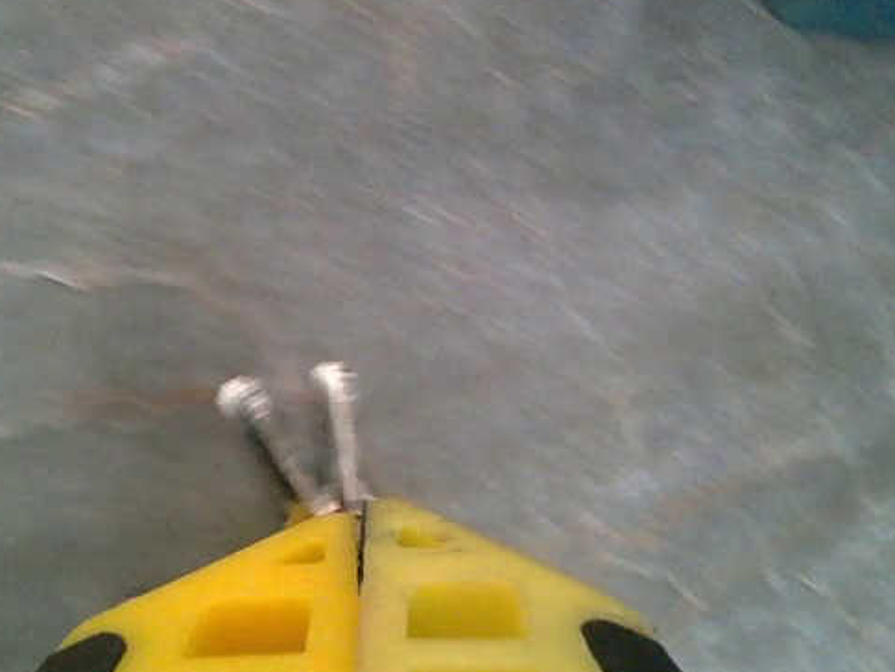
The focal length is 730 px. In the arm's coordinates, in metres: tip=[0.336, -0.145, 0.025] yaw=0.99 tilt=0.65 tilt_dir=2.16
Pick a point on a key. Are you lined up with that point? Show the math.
Key: pixel (340, 429)
Where the gripper would land if lowered straight down: (347, 521)
Gap right in the picture ~ -0.002 m
Gap up in the picture ~ 0.013 m
Picture right, in the arm's axes = (cos(yaw), sin(yaw)) = (cos(0.99), sin(0.99)) = (0.549, 0.836)
Picture up, in the arm's axes = (-sin(yaw), cos(yaw)) = (-0.836, 0.549)
Move = gap right * picture right + gap up * picture up = -0.002 * (0.549, 0.836) + 0.013 * (-0.836, 0.549) = (-0.012, 0.005) m
Goal = tip + move = (0.336, -0.145) + (-0.012, 0.005) = (0.324, -0.140) m
Length of the move = sqrt((-0.012)**2 + 0.005**2) = 0.013 m
Lined up (within 0.02 m)? 0.013 < 0.02, so yes
